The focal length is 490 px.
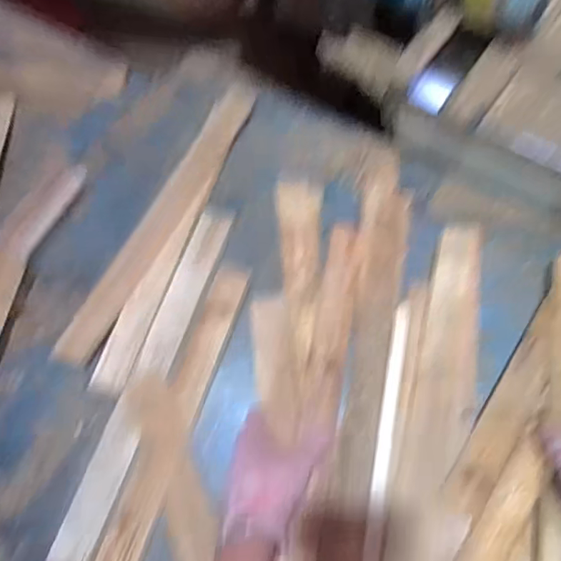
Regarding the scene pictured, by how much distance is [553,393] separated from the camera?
53.0 centimetres

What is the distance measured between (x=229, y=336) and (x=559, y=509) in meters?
0.47

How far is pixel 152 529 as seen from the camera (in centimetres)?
61.0

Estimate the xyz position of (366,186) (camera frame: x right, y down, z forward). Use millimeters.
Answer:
(142, -147, 779)

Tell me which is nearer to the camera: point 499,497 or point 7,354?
point 499,497

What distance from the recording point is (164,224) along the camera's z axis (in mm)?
816

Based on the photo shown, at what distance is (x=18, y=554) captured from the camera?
65.0 cm

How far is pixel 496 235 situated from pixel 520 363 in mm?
233

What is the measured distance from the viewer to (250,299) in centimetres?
72.4

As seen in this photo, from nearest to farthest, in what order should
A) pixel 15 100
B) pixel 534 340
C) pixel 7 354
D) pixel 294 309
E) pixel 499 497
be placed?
1. pixel 499 497
2. pixel 534 340
3. pixel 294 309
4. pixel 7 354
5. pixel 15 100

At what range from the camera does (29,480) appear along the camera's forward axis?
70.2 centimetres

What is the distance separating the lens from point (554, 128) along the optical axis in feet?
2.04

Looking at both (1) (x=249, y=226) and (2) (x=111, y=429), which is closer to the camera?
(2) (x=111, y=429)

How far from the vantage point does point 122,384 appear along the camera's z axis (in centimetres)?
71.0

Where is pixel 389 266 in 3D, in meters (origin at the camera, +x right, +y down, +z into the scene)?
(0.156, -0.017, 0.673)

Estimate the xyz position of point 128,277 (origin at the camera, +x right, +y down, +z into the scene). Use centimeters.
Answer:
(-20.7, 0.1, 78.4)

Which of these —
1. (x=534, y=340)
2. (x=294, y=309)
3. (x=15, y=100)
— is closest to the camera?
(x=534, y=340)

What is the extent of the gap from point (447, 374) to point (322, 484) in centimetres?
20.1

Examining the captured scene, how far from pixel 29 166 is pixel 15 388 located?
0.40m

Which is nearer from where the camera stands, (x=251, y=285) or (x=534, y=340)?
(x=534, y=340)

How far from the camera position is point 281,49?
128.3 centimetres

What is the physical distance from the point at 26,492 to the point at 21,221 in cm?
40.1

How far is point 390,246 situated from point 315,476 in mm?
329
